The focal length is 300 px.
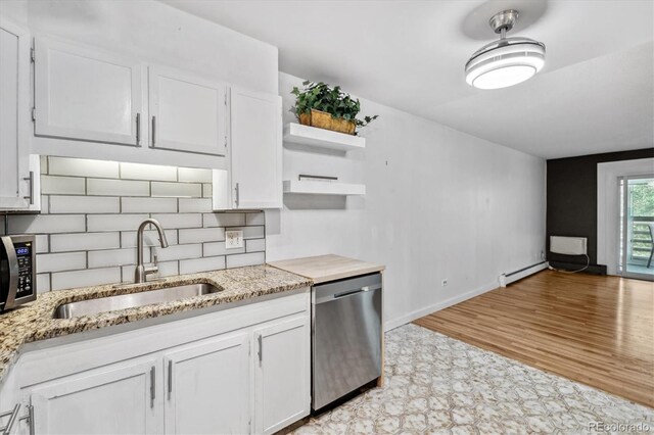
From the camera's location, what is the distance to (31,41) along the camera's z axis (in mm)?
1279

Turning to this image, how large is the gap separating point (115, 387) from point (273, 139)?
1.53 metres

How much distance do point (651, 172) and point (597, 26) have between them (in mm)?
5303

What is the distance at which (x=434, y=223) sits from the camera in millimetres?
3789

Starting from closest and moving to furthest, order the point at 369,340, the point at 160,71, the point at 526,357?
the point at 160,71 → the point at 369,340 → the point at 526,357

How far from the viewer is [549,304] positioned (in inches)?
161

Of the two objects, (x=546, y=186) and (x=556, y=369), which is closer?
(x=556, y=369)

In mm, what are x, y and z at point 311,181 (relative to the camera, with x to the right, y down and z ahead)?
(-128, -293, 2395)

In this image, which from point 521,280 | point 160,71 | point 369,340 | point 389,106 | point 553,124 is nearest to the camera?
point 160,71

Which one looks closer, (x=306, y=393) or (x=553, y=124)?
(x=306, y=393)

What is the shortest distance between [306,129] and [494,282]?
4.29 m

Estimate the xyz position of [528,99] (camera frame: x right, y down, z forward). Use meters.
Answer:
(2.06, -1.20, 3.02)

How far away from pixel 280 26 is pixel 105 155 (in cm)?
125

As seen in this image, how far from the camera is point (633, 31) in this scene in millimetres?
1838

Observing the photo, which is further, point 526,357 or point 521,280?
point 521,280

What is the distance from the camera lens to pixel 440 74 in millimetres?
2477

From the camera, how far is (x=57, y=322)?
1.14 meters

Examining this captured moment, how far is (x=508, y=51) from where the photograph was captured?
5.57 ft

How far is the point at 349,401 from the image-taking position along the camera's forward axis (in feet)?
6.81

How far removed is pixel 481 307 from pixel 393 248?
66.9 inches

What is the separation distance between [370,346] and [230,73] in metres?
2.05

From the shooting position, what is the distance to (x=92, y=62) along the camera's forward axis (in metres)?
1.41

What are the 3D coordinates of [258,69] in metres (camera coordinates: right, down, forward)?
(-0.46, -0.98, 1.97)
